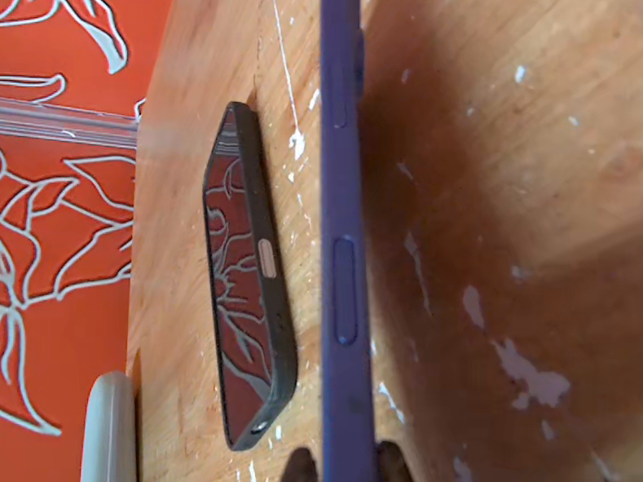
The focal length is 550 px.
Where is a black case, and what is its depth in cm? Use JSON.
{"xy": [250, 278], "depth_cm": 24.2}
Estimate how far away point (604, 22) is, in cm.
10.1
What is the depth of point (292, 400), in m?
0.21
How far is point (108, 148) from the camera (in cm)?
86.6
